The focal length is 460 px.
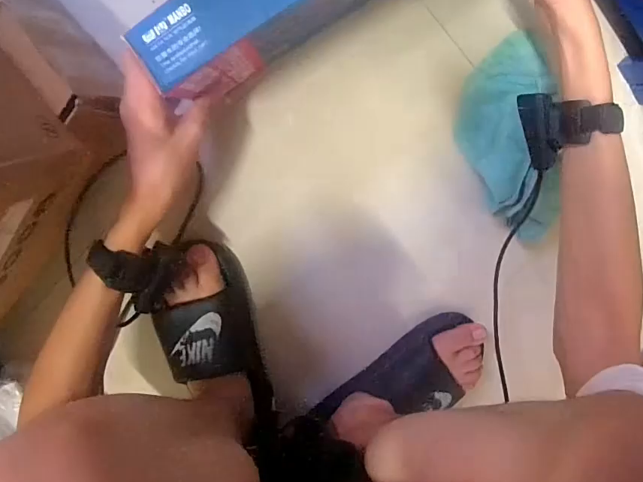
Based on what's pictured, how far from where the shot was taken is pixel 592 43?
0.298 meters

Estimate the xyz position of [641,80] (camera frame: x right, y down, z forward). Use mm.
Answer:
(424, -204, 477)

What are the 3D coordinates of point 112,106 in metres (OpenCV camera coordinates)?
(-0.189, -0.115, 0.370)

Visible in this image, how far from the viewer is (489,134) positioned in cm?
47.1

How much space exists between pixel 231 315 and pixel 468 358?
0.294 metres

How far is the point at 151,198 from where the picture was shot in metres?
0.382

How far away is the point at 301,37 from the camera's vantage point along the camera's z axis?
17.70 inches

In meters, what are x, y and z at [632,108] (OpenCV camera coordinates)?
(0.430, -0.175, 0.516)

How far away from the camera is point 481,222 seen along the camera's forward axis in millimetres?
550

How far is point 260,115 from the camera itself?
19.61 inches

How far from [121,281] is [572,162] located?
39.6cm

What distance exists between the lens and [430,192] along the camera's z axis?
537 millimetres

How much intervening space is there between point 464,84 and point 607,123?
209 millimetres

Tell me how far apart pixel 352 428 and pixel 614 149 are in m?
0.380

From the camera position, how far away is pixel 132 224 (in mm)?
378

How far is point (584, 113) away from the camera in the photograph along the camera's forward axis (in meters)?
0.312
